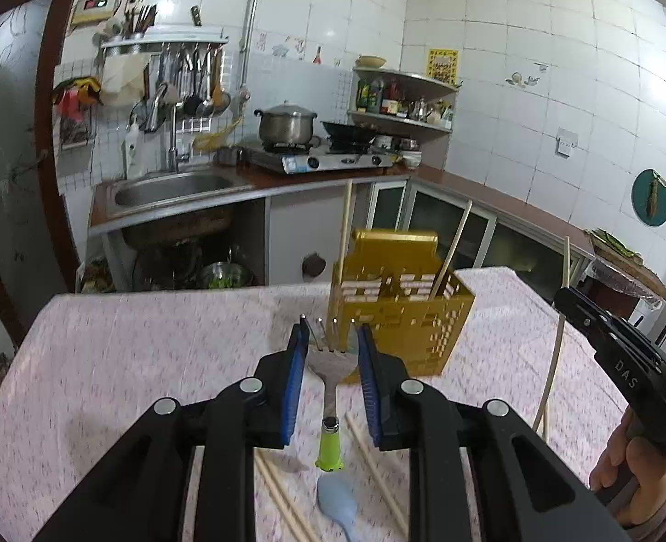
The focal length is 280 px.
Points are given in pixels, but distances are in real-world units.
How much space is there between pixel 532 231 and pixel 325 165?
100.4 centimetres

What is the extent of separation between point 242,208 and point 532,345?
106.5 centimetres

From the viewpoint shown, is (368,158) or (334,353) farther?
(368,158)

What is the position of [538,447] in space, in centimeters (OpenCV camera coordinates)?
(5.1, 4.4, 4.6)

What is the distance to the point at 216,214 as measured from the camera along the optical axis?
0.93m

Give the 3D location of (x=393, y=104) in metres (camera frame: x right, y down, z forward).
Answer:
(0.394, -1.080, 1.595)

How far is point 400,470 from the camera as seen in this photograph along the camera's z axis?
0.23 meters

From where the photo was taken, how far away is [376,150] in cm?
147.7

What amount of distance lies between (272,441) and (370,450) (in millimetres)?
240

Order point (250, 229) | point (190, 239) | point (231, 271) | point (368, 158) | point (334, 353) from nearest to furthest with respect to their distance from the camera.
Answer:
point (334, 353), point (190, 239), point (250, 229), point (231, 271), point (368, 158)

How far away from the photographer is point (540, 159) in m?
1.34

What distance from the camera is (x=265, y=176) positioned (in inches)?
42.27

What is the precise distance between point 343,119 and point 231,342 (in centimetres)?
178.9

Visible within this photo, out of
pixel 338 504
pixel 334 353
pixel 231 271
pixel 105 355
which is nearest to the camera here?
pixel 334 353

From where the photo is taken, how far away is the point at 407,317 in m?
0.28

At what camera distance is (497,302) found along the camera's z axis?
1.639 feet

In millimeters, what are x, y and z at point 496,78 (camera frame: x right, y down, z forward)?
(1095, -1263, 1325)

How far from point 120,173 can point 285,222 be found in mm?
819

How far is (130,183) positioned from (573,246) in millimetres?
1934

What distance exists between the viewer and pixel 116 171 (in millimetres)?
941

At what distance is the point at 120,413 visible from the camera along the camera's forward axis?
22.3 cm

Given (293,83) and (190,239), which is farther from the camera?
(293,83)

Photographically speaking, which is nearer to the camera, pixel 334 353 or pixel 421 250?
pixel 334 353
